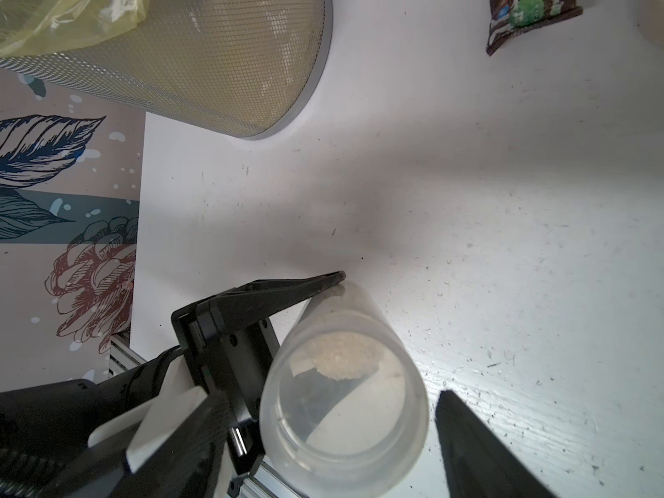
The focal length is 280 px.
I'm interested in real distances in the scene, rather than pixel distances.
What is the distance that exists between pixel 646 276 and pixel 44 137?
30.27 inches

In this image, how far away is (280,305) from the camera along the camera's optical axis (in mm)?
171

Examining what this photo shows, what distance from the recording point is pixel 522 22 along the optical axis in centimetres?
20.6

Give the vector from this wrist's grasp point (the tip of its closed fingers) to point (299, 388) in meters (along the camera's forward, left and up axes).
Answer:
(0.004, 0.012, 0.003)

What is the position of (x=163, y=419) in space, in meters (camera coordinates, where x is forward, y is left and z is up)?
(0.100, 0.060, -0.057)

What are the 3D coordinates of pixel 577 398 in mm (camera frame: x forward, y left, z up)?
(210, -184, -104)

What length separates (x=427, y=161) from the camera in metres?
0.261

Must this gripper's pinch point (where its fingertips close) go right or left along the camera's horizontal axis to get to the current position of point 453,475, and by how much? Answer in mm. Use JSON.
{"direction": "right", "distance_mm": 36}

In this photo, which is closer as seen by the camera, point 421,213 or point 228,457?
point 228,457

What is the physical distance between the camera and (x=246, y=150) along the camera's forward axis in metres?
0.384

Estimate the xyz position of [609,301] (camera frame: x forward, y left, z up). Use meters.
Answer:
(0.200, -0.199, -0.035)

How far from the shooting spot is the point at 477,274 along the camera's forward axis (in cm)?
24.3

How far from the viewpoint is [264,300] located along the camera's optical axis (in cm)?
16.9

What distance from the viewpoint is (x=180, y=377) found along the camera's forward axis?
148mm

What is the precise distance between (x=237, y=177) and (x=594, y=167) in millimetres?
379

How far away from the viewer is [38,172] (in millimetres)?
465

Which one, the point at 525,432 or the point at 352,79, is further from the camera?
the point at 352,79

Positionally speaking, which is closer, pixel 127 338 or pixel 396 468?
pixel 396 468

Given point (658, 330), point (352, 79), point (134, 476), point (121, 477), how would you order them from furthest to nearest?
point (352, 79) → point (658, 330) → point (121, 477) → point (134, 476)

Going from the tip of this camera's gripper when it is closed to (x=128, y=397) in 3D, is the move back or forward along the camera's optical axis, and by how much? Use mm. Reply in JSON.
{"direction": "forward", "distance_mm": 87}

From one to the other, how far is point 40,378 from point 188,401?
0.652 m

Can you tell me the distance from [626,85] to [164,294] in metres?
0.614

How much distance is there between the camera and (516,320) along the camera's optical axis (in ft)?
0.751

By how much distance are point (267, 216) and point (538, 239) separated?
0.950 ft

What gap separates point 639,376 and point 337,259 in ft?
0.817

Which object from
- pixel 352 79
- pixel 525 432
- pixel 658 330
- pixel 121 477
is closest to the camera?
pixel 121 477

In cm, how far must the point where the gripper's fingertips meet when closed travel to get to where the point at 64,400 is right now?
15.9
